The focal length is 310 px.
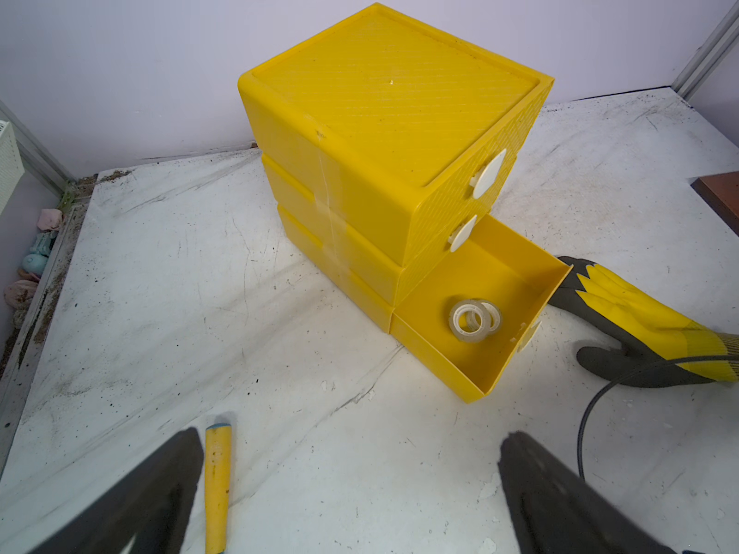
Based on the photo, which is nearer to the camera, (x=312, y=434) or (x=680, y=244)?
(x=312, y=434)

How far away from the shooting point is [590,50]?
0.554 meters

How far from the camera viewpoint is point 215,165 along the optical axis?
1.755ft

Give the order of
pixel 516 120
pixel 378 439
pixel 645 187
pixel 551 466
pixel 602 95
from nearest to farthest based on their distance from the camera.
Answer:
pixel 551 466 → pixel 516 120 → pixel 378 439 → pixel 645 187 → pixel 602 95

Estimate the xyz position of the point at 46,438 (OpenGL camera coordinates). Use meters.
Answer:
(-0.357, -0.168, -0.329)

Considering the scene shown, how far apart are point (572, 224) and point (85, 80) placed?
0.744 meters

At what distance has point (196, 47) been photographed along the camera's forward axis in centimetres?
42.3

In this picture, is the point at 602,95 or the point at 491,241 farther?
the point at 602,95

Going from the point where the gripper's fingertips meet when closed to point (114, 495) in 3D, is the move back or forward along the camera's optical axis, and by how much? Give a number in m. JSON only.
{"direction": "back", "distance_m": 0.031}

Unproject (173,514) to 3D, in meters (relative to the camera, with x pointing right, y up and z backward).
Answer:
(-0.051, -0.058, -0.080)

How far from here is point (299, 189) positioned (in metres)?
0.306

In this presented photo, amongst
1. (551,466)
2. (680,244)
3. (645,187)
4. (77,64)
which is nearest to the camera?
(551,466)

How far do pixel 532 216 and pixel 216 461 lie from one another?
1.676 feet

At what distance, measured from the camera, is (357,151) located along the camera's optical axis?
0.221 m

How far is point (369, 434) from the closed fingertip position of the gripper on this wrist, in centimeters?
26.8

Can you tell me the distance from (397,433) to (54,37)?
0.631 metres

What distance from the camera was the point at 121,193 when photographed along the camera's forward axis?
1.647ft

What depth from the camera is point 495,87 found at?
26.4cm

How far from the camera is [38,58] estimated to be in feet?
1.292

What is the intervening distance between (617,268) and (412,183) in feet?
1.295

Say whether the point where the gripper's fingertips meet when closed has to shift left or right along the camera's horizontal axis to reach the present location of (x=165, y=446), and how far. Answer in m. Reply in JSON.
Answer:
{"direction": "left", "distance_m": 0.049}

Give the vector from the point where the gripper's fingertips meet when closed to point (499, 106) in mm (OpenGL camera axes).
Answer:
(107, 176, -156)

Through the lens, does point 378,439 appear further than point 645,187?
No

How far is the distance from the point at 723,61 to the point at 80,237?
113.8 cm

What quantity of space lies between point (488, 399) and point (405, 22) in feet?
1.253

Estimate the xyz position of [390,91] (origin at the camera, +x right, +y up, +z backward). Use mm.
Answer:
(17, 146, -261)

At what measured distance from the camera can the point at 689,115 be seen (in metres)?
0.612
